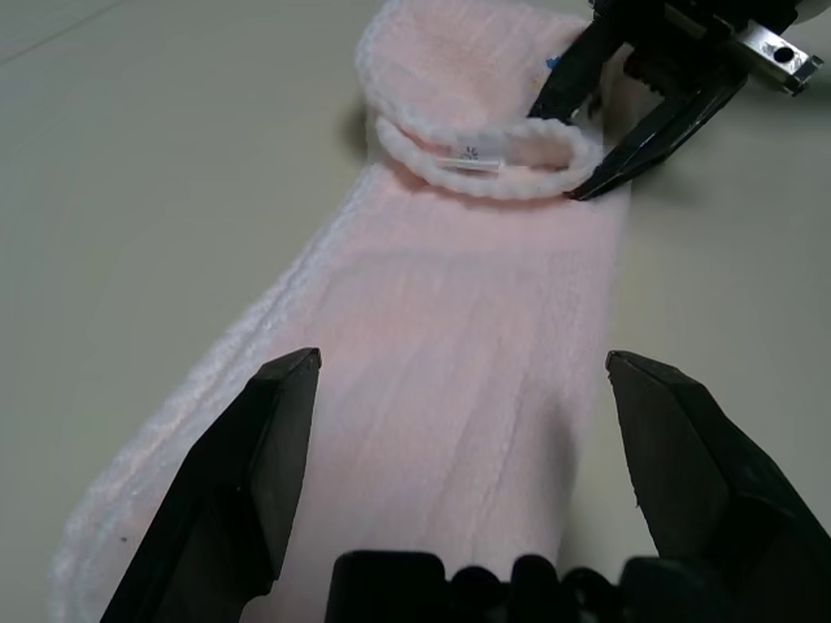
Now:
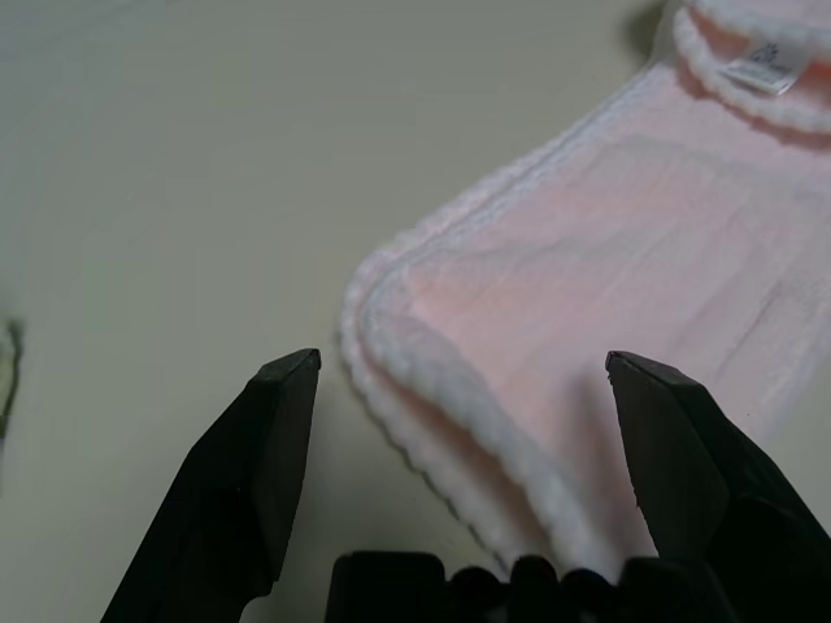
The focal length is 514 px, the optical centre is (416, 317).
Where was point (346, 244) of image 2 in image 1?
[89, 446]
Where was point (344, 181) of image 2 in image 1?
[75, 364]
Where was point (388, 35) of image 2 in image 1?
[103, 173]
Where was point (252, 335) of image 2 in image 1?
out of view
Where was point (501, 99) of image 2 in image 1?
[241, 219]
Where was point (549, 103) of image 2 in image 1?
[291, 211]
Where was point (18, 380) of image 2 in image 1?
out of view
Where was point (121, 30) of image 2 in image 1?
out of view
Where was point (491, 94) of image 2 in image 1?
[229, 215]
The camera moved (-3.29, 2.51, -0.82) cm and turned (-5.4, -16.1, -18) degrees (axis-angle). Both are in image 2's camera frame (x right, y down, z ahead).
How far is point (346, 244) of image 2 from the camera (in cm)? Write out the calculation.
In image 1: (89, 446)
Lens distortion: small
With the camera's turn undone = (89, 446) rotated by (5.4, 16.1, 18) degrees = (253, 312)
Parallax in x = 253 − 346 = -93 px
Pixels from centre = 253 − 416 = -163 px
Depth = (focal length × move right − pixels from centre × move ahead) / parallax = (514 × (-3.29) − (-163) × (-0.82)) / (-93) = (-1691.06 − 133.66) / (-93) = -1824.72 / (-93) = 19.6 cm
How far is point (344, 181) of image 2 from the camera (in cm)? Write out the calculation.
In image 1: (75, 364)
Lens distortion: small
With the camera's turn undone = (75, 364) rotated by (5.4, 16.1, 18) degrees = (260, 239)
Parallax in x = 260 − 344 = -84 px
Pixels from centre = 260 − 416 = -156 px
Depth = (focal length × move right − pixels from centre × move ahead) / parallax = (514 × (-3.29) − (-156) × (-0.82)) / (-84) = (-1691.06 − 127.92) / (-84) = -1818.98 / (-84) = 21.7 cm
